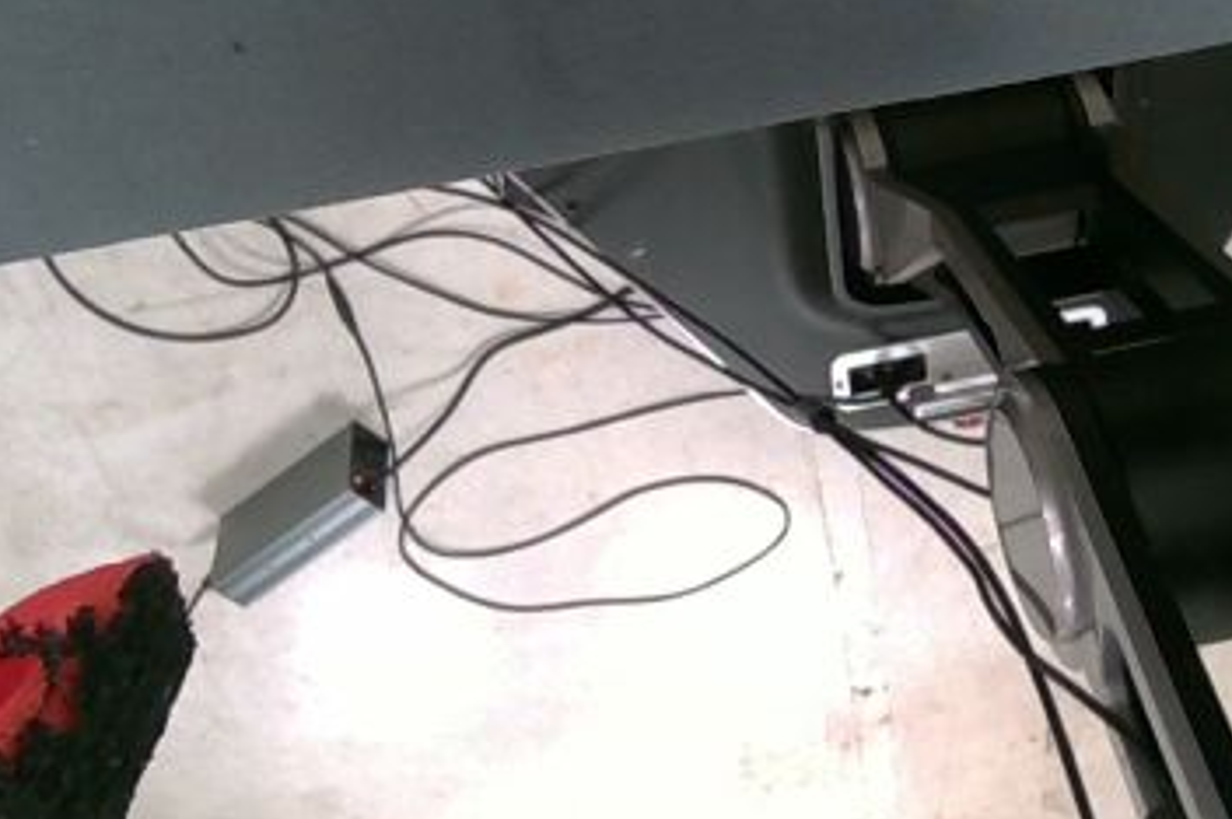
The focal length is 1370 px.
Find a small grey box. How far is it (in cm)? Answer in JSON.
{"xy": [302, 512], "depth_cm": 132.9}
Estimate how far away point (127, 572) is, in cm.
8.7
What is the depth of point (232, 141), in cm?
19.6
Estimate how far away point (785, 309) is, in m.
0.918
